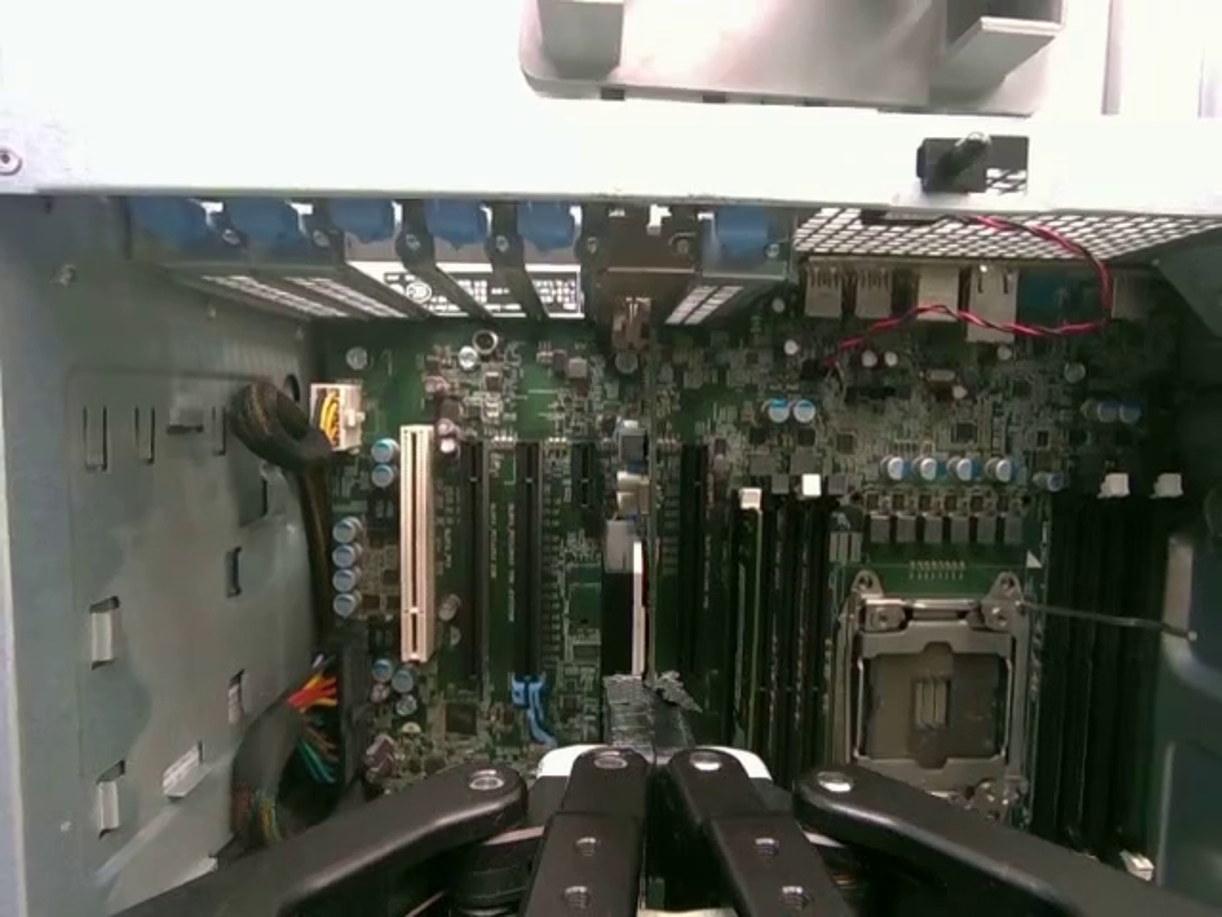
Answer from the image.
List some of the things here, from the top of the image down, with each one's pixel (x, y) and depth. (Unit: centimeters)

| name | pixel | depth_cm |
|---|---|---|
| blue plastic clip | [361, 220] | 15.9 |
| blue plastic clip | [264, 222] | 15.8 |
| blue plastic clip | [459, 224] | 15.8 |
| blue plastic clip | [547, 226] | 16.0 |
| blue plastic clip | [739, 232] | 16.1 |
| black cable bundle | [268, 421] | 21.8 |
| white PCI slot | [417, 442] | 26.8 |
| black memory slot | [527, 495] | 27.7 |
| black memory slot | [1152, 524] | 28.6 |
| black memory slot | [1064, 533] | 28.7 |
| black memory slot | [770, 564] | 28.3 |
| black memory slot | [1093, 568] | 28.8 |
| black memory slot | [745, 574] | 27.6 |
| black memory slot | [690, 610] | 28.5 |
| black memory slot | [472, 614] | 27.8 |
| black memory slot | [785, 616] | 28.6 |
| black memory slot | [814, 618] | 28.6 |
| black memory slot | [1100, 757] | 29.4 |

